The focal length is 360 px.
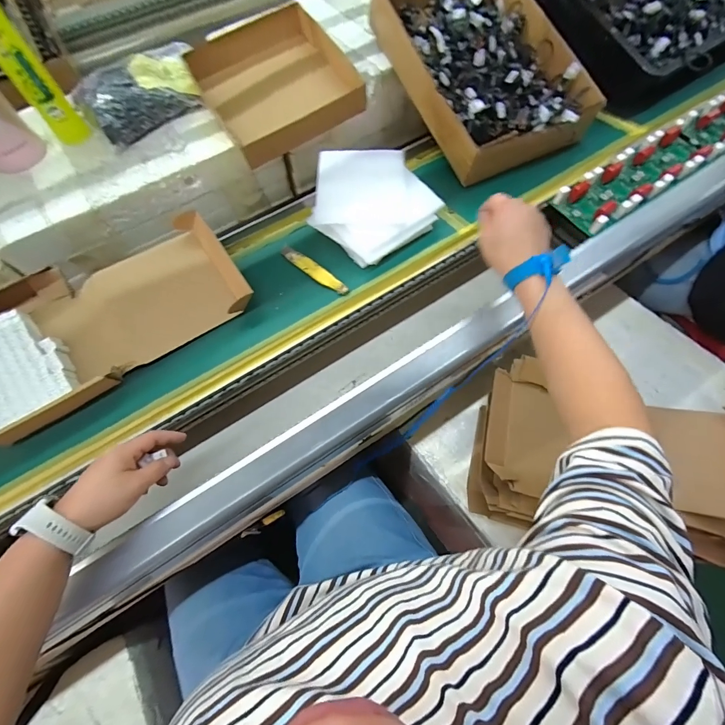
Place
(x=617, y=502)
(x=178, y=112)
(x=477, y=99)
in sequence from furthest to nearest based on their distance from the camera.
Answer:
(x=178, y=112)
(x=477, y=99)
(x=617, y=502)

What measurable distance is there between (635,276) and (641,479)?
68.3cm

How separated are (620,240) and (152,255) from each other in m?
0.68

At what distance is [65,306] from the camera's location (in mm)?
479

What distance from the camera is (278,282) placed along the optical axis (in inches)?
20.41

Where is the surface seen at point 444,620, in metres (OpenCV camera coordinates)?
(0.056, 0.176, 0.243)

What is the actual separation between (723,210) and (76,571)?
3.969 ft

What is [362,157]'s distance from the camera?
1.784 ft

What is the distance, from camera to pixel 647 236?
21.22 inches

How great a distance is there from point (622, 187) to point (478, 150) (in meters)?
0.26

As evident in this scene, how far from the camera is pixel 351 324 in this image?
1.699ft

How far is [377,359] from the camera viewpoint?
1.967 ft

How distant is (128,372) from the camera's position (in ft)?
1.54

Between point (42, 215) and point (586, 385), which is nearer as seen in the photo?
point (586, 385)

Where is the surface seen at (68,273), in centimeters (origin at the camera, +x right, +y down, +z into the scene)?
(-46.7, -14.1, 57.5)

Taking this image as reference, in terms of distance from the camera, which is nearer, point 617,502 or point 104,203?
point 617,502

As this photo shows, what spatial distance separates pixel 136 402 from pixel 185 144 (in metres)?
0.41

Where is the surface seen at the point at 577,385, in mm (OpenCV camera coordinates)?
(225, 24, 376)

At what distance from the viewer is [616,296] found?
730mm

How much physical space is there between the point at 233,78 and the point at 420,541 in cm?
79.4

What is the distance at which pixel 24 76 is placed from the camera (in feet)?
1.63

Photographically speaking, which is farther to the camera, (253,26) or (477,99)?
(253,26)

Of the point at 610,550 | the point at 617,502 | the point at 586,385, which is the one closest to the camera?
the point at 610,550
